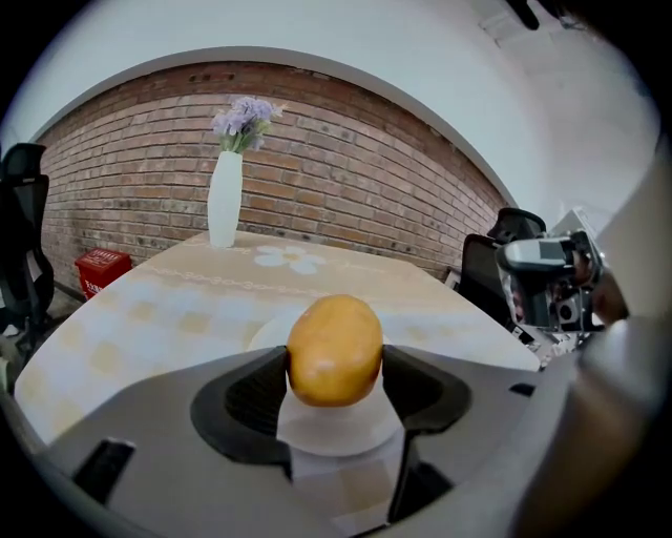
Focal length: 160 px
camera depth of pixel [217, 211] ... 284 mm
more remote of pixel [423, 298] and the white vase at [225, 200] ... pixel [423, 298]
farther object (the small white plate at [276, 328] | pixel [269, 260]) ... pixel [269, 260]
